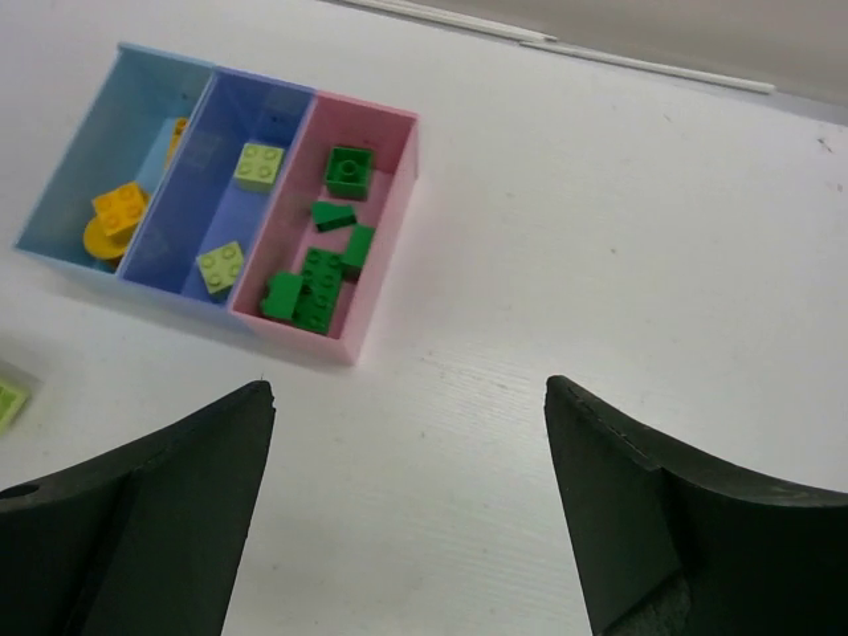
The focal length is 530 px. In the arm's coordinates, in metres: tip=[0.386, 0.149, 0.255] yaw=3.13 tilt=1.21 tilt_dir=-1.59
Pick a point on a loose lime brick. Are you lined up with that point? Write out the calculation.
Loose lime brick: at (7, 398)
Going straight down, the gripper lands at: (421, 458)
Error right in the image ≈ -0.283 m
Error up in the image ≈ 0.042 m
Image right, in the arm's axes = (cos(yaw), sin(yaw)) = (cos(3.13), sin(3.13)) = (-1.000, 0.012)
Image up, in the arm's axes = (-sin(yaw), cos(yaw)) = (-0.012, -1.000)
Move = error right * image right + error up * image up = -0.283 * (-1.000, 0.012) + 0.042 * (-0.012, -1.000) = (0.282, -0.045) m
New position = tip + move = (0.386, 0.149) + (0.282, -0.045) = (0.668, 0.104) m
Distance to move = sqrt(0.282^2 + (-0.045)^2) = 0.286 m
Lined up (within 0.02 m)? 0.286 >= 0.02, so no
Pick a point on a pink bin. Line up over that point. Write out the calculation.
Pink bin: at (384, 225)
Going straight down, the gripper lands at: (421, 458)
Error right in the image ≈ -0.022 m
Error up in the image ≈ 0.143 m
Image right, in the arm's axes = (cos(yaw), sin(yaw)) = (cos(3.13), sin(3.13)) = (-1.000, 0.012)
Image up, in the arm's axes = (-sin(yaw), cos(yaw)) = (-0.012, -1.000)
Move = error right * image right + error up * image up = -0.022 * (-1.000, 0.012) + 0.143 * (-0.012, -1.000) = (0.020, -0.143) m
New position = tip + move = (0.386, 0.149) + (0.020, -0.143) = (0.406, 0.006) m
Distance to move = sqrt(0.020^2 + (-0.143)^2) = 0.144 m
Lined up to begin with (within 0.02 m)? 0.144 >= 0.02, so no
